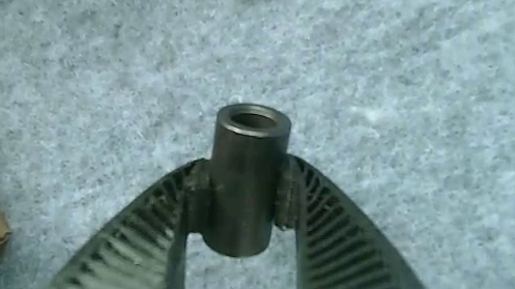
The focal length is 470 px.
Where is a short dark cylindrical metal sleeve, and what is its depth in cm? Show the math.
Position in the image: (252, 134)
Endpoints: (227, 255), (258, 105)
Span in pixels = √((258 − 227)² + (255 − 105)²) = 153 px
True span ≈ 3.8 cm
Depth = focal length × true span ÷ span in pixels = 470 × 3.8 ÷ 153 = 11.7 cm
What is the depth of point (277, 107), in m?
0.153
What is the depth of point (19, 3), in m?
0.177
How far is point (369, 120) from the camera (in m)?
0.147
